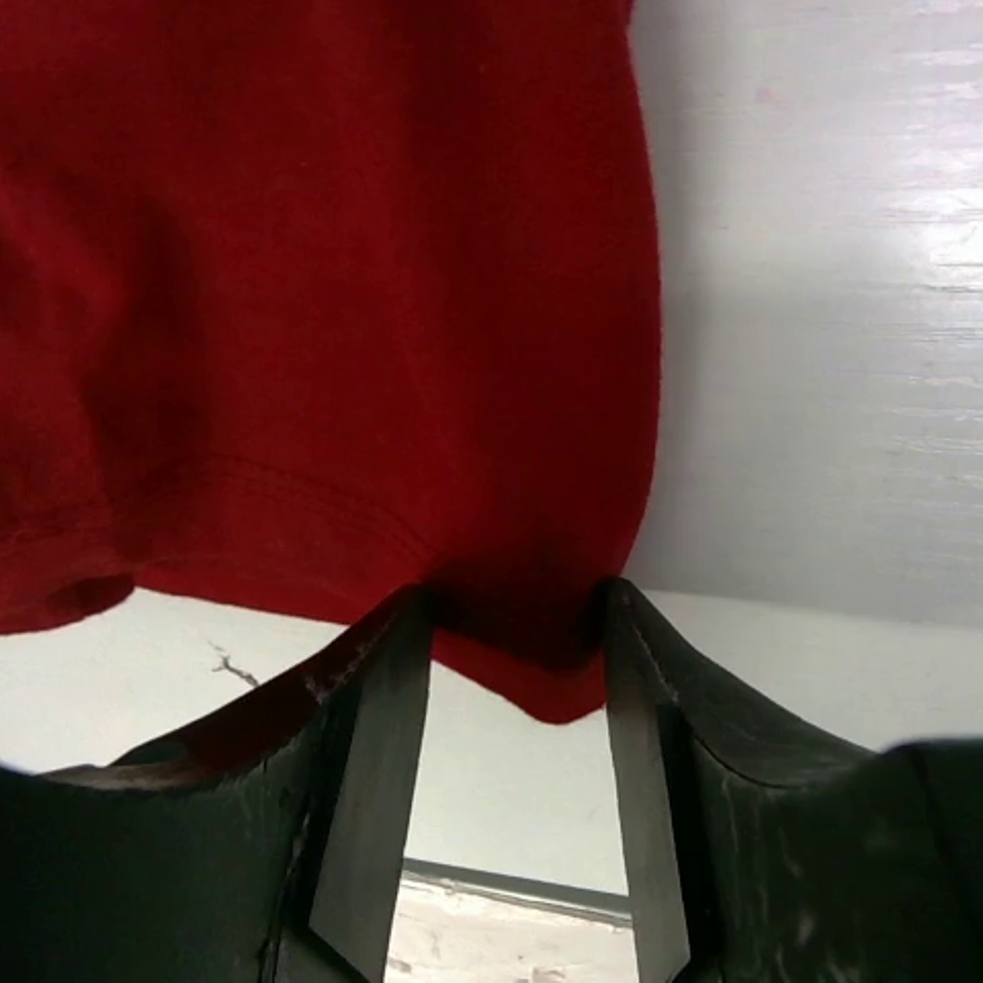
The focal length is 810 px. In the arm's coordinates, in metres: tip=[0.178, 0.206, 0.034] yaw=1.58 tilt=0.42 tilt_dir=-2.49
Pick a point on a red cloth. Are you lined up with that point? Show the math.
Red cloth: at (275, 267)
Going straight down, the gripper lands at: (516, 602)
Error right in the picture ≈ -0.038 m
Error up in the picture ≈ 0.058 m
Picture right, in the arm's axes = (cos(yaw), sin(yaw)) = (cos(1.58), sin(1.58)) = (-0.009, 1.000)
Picture up, in the arm's axes = (-sin(yaw), cos(yaw)) = (-1.000, -0.009)
Move = error right × picture right + error up × picture up = -0.038 × (-0.009, 1.000) + 0.058 × (-1.000, -0.009) = (-0.058, -0.039) m
Target = tip + move = (0.178, 0.206) + (-0.058, -0.039) = (0.120, 0.167) m
Distance to move = √((-0.058)² + (-0.039)²) = 0.070 m
Lined up (within 0.02 m)? 0.070 ≥ 0.02, so no
